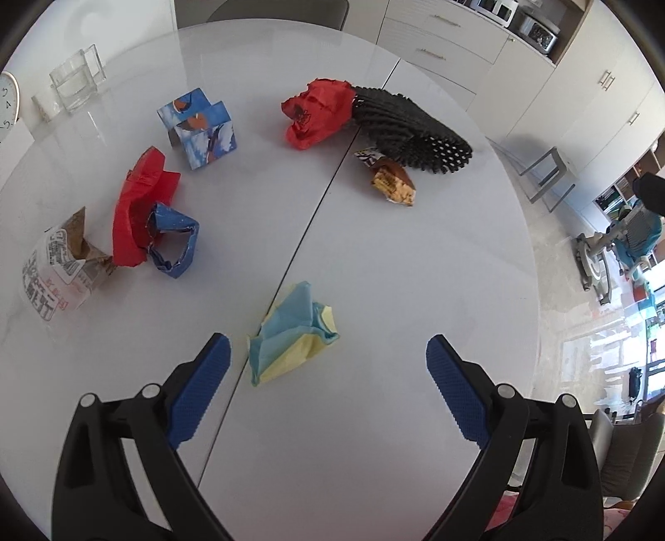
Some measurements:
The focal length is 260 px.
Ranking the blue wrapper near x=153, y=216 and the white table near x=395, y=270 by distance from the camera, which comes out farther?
The white table.
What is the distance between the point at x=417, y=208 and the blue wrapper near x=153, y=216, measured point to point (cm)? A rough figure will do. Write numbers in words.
Twenty-one centimetres.
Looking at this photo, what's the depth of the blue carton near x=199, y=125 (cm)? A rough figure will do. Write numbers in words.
Seventeen centimetres.
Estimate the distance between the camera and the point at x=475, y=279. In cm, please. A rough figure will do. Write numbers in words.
Nineteen centimetres.
